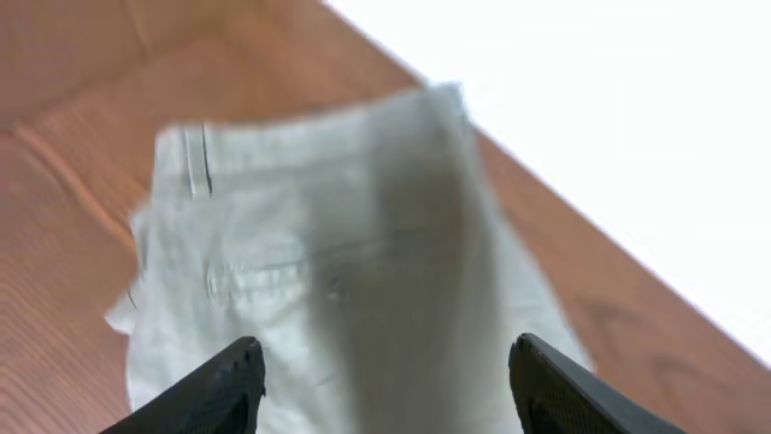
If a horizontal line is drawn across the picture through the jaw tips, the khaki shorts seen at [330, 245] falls above it.
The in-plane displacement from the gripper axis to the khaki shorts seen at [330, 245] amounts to 0.054m to the left and 0.115m down.
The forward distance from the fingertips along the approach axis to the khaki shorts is 0.252m.
